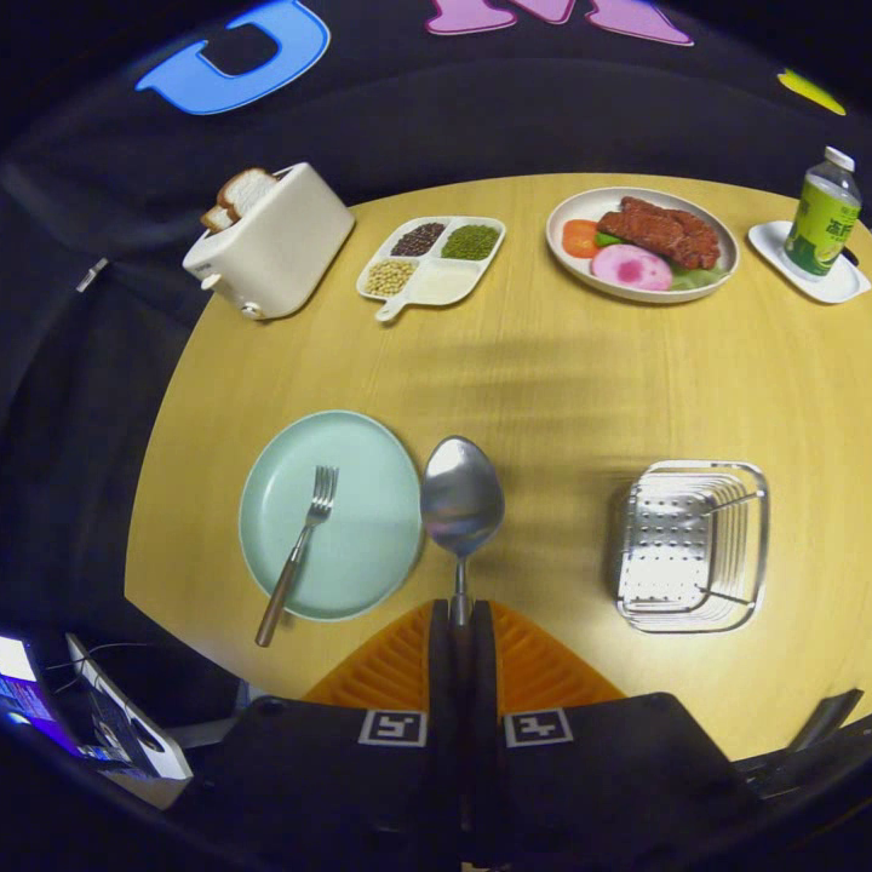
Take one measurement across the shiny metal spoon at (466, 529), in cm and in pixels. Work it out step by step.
Actual size ≈ 3.0 cm
Edges: (431, 538), (500, 521)
Apparent size = √((500 - 431)² + (538 - 521)²) = 71 px
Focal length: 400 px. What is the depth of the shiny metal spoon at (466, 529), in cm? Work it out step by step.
Depth = focal length × actual size / apparent size = 400 × 3.0 / 71 = 16.9 cm
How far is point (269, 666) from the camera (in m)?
0.327
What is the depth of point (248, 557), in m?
0.336
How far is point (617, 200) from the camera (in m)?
0.363
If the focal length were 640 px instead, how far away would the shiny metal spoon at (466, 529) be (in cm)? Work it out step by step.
Depth = focal length × actual size / apparent size = 640 × 3.0 / 71 = 27.0 cm
